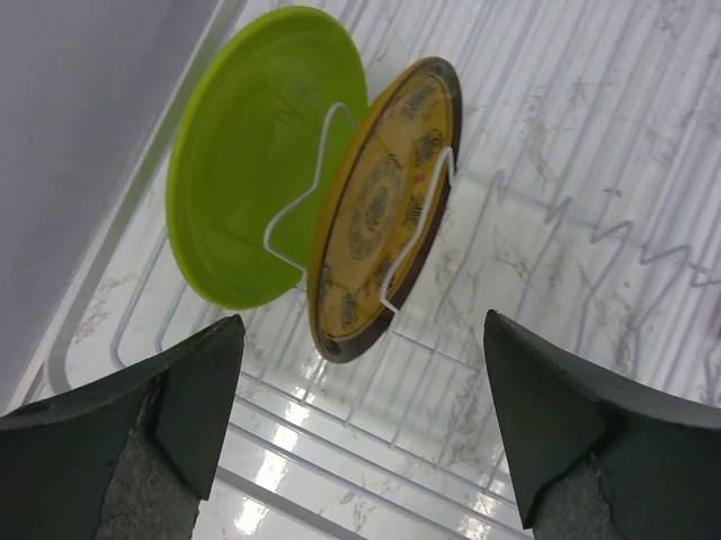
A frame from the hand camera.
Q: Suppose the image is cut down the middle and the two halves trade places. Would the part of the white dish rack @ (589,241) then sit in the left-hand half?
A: yes
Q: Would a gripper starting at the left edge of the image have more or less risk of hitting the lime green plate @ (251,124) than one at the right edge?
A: more
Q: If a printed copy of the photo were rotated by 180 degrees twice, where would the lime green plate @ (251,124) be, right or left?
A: left
